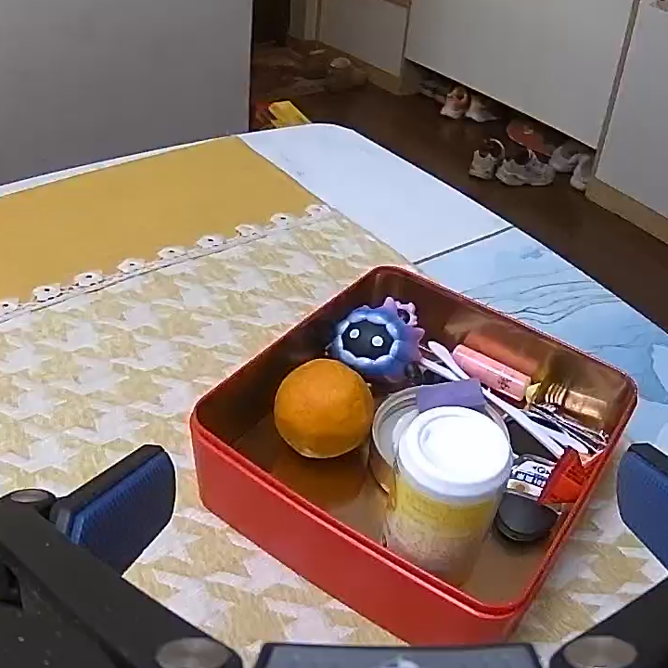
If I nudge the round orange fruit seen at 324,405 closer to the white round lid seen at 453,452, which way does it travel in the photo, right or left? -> Right
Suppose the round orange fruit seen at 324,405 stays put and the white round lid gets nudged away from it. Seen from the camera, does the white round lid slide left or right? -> Right
